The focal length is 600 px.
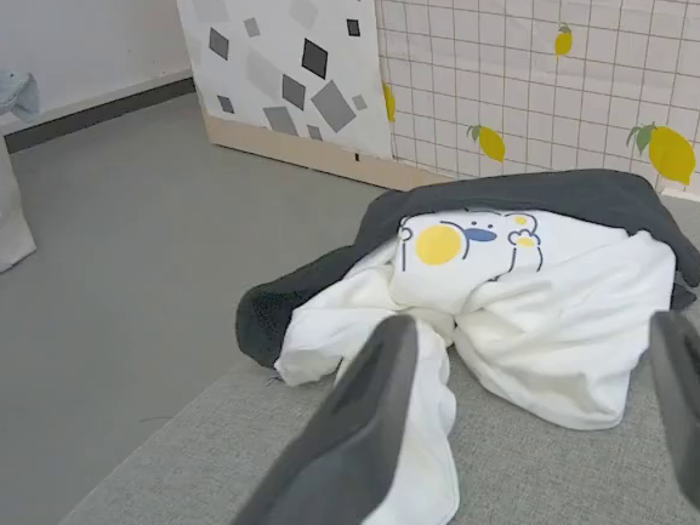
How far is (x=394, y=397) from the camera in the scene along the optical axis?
0.313 feet

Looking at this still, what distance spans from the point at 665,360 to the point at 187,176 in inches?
59.56

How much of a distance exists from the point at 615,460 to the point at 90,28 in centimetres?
183.3

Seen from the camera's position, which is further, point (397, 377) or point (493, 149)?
point (493, 149)

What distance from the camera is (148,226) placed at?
1.344 m

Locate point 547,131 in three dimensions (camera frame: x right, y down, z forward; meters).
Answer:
(0.346, -0.239, 1.022)

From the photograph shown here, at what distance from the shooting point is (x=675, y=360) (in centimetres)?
9.2

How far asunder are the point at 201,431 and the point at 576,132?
0.863 metres

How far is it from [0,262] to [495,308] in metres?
1.157

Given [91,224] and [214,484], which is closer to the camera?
[214,484]

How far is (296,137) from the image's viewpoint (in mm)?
1423

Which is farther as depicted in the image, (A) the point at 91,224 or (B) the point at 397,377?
(A) the point at 91,224

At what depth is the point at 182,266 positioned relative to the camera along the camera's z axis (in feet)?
3.933

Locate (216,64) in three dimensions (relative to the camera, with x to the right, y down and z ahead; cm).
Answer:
(-28.6, -44.4, 146.5)

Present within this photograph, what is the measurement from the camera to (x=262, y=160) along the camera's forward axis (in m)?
1.558

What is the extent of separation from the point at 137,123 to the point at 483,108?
1.132 meters

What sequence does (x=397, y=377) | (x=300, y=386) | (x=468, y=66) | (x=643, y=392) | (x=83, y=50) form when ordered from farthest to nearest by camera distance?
1. (x=83, y=50)
2. (x=468, y=66)
3. (x=300, y=386)
4. (x=643, y=392)
5. (x=397, y=377)

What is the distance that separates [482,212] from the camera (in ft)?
1.019

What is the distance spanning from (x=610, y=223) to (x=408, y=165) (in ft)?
3.153

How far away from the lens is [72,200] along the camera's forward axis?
148.1cm

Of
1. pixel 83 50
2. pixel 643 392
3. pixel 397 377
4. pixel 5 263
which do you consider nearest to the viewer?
pixel 397 377

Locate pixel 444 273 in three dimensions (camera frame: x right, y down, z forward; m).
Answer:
(0.046, 0.005, 0.297)

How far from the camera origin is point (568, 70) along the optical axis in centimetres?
94.5
